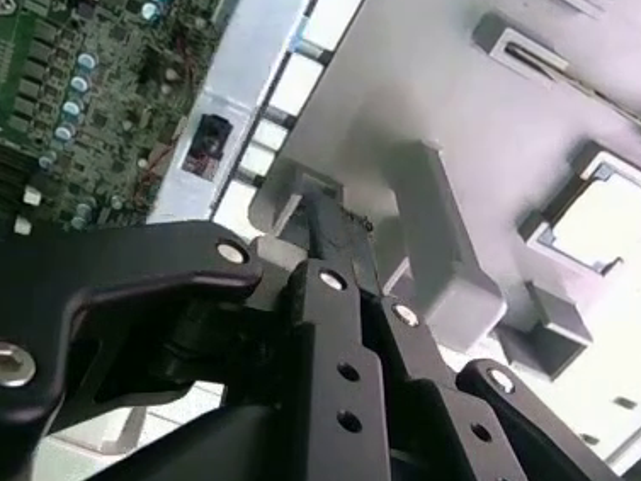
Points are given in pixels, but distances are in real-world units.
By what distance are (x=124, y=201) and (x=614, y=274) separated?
0.954 ft

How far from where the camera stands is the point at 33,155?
0.354 meters

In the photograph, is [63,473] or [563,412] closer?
[63,473]

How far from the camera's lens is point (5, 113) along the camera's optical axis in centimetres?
34.2

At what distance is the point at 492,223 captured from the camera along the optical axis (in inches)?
15.51

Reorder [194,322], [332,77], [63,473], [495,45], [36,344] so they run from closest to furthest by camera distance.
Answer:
[36,344], [194,322], [63,473], [495,45], [332,77]

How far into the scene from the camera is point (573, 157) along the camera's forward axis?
375mm

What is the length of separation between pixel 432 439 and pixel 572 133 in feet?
1.009

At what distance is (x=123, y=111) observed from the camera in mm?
343

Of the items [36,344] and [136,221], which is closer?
[36,344]

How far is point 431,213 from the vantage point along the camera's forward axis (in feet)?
1.032

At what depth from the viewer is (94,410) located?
0.102m

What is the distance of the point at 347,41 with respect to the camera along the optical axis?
343 millimetres

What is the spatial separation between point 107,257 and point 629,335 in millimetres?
421

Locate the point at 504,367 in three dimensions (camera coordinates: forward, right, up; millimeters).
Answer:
(127, 34, -24)

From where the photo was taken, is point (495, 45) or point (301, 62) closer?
point (495, 45)

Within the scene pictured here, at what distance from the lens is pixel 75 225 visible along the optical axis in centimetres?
36.7

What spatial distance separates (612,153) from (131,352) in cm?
32.2

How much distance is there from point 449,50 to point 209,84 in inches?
7.63

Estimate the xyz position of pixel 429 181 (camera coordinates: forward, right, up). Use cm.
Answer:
(33.8, 5.3, 2.9)

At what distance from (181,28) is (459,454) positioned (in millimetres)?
280

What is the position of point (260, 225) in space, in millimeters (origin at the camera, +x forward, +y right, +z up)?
(395, -35, 9)

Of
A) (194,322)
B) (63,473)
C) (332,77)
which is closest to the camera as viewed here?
(194,322)
